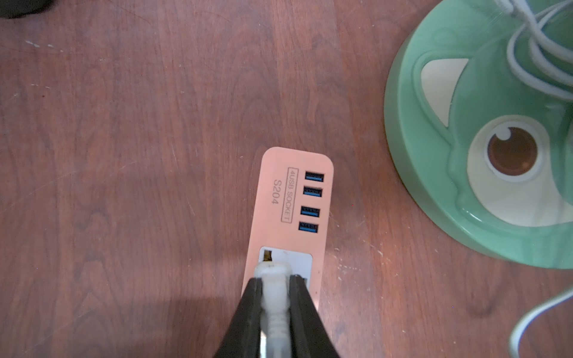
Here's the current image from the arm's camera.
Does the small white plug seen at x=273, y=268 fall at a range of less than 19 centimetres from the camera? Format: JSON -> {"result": true}
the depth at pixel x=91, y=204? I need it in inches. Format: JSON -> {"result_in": 6.4}
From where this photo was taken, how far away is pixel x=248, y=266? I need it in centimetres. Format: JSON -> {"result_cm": 15.9}
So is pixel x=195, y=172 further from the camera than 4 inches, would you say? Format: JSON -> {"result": true}
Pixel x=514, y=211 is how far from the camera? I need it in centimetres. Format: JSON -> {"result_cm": 14.2}
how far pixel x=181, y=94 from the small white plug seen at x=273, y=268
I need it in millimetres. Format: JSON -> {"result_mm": 164}
